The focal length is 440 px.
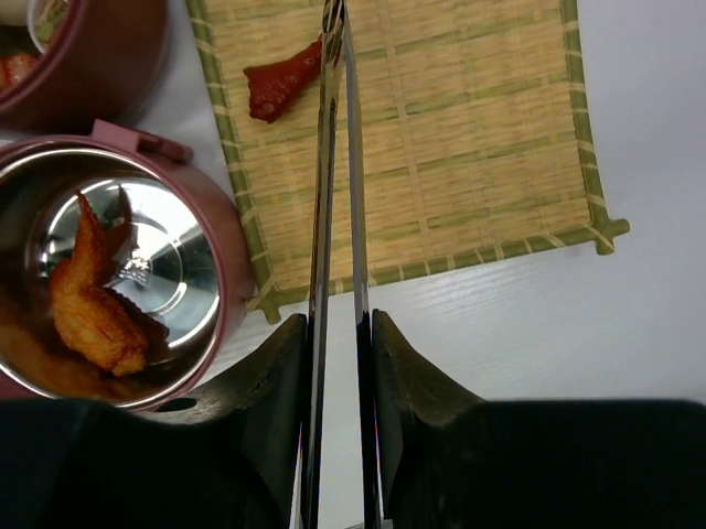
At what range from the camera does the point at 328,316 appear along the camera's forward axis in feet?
0.916

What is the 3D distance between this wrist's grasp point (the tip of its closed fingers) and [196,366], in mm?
108

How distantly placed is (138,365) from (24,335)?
2.44 inches

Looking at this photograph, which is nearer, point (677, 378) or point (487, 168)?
point (487, 168)

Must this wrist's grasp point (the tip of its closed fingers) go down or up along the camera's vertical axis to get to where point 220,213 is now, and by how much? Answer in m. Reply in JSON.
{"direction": "up", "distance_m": 0.048}

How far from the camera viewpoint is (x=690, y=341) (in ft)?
0.941

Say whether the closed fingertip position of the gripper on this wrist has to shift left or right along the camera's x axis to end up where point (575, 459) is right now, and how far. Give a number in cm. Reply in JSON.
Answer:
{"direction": "right", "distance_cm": 2.1}

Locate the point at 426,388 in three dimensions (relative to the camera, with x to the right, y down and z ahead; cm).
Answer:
(1.4, 2.3, 8.4)

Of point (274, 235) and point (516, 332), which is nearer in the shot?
point (274, 235)

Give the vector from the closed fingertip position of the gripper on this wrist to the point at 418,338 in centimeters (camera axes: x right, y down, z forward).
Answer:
(4.6, 2.7, 13.4)

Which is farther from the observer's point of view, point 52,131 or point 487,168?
point 487,168

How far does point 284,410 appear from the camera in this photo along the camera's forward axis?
95mm

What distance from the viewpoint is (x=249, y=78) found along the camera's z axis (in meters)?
0.240

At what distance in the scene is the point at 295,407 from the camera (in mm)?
109

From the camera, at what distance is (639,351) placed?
28.7 cm

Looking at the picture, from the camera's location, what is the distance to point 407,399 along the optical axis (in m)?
0.076

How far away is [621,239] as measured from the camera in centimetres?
27.3

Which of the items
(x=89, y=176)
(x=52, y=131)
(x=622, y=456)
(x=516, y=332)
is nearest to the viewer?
(x=622, y=456)

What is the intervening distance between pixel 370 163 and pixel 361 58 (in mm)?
59

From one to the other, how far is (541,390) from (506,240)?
4.30 inches

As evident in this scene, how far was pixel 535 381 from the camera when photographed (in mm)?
290

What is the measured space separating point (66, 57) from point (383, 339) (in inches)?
6.41

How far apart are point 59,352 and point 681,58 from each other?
0.404m

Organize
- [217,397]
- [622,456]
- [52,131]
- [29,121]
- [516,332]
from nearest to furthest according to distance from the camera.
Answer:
[622,456], [217,397], [29,121], [52,131], [516,332]

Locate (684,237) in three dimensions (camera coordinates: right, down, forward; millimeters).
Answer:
(208, -19, 273)

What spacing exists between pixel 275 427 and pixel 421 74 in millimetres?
224

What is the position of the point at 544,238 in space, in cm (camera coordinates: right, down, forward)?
(11.1, -1.7, 25.6)
